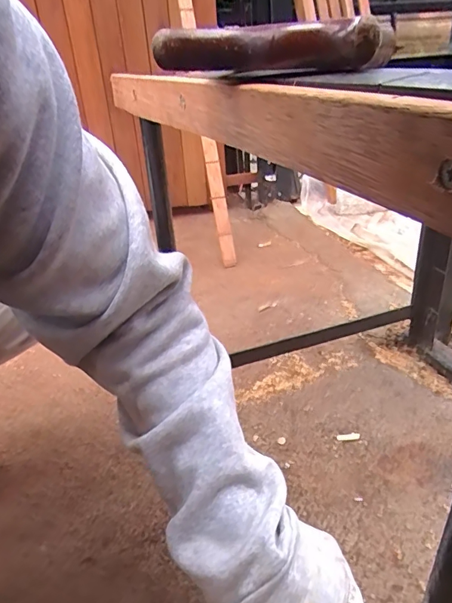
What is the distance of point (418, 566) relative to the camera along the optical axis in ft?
1.481

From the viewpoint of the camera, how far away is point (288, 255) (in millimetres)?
1198

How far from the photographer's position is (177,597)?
17.66 inches

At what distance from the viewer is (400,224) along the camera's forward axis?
1.281 metres

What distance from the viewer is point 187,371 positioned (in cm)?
35.0

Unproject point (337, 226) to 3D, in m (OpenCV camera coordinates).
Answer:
(0.331, -0.223, 1.362)

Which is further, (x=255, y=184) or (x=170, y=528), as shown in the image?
(x=255, y=184)

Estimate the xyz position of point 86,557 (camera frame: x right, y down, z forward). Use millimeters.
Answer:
(-152, 279, 496)

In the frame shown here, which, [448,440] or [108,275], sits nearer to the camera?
[108,275]

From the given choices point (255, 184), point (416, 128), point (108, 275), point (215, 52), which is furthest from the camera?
point (255, 184)

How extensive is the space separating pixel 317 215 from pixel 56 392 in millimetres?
1037

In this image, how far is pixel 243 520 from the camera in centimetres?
32.6

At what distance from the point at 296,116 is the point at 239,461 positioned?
9.47 inches

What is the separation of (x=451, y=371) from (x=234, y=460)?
487mm

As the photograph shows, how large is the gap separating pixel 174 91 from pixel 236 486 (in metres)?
0.285

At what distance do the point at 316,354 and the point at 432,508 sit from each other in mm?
315

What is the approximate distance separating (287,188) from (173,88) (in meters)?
1.215

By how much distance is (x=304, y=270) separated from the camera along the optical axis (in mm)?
1100

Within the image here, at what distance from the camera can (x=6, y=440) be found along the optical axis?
670 mm

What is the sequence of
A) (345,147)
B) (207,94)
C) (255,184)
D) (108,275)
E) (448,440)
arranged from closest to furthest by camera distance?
(345,147) < (207,94) < (108,275) < (448,440) < (255,184)

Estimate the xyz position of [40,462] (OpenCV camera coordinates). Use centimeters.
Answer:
(-25.4, 22.0, 62.6)

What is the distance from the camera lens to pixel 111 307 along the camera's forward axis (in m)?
0.317

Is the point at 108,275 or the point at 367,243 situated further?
the point at 367,243
